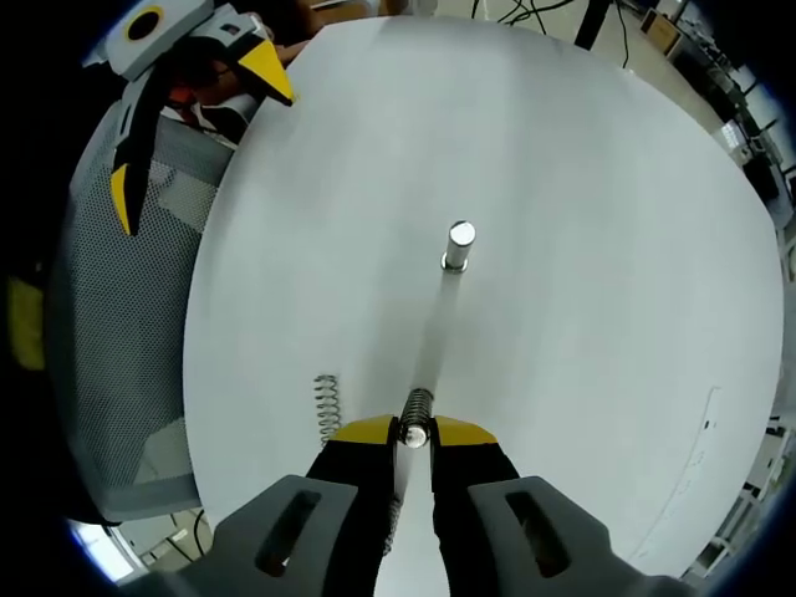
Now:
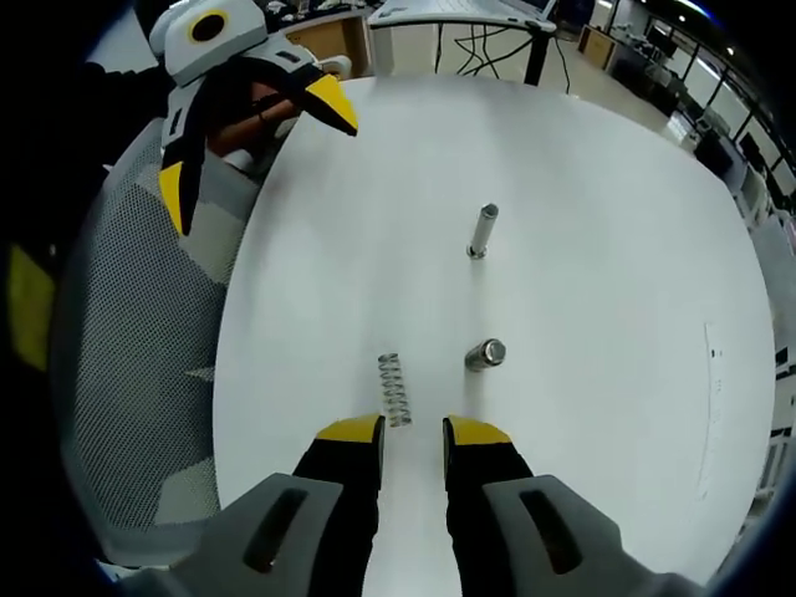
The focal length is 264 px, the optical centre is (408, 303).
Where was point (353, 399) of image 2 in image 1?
[293, 403]
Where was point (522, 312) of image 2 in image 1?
[491, 348]
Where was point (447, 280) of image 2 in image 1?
[406, 292]
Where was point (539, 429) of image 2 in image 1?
hidden
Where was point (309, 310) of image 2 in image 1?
[259, 303]
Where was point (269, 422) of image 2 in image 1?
[224, 405]
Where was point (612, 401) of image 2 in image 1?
[570, 461]
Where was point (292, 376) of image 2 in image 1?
[243, 368]
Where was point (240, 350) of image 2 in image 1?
[202, 332]
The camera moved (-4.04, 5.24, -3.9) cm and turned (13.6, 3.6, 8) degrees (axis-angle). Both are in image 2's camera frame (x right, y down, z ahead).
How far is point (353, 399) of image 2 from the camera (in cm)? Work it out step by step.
Match in image 1: (293, 403)
Lens distortion: too large to triangulate
Depth ≈ 18.1 cm
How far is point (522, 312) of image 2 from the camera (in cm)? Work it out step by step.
Match in image 1: (491, 348)
Lens distortion: too large to triangulate
Depth ≈ 19.4 cm
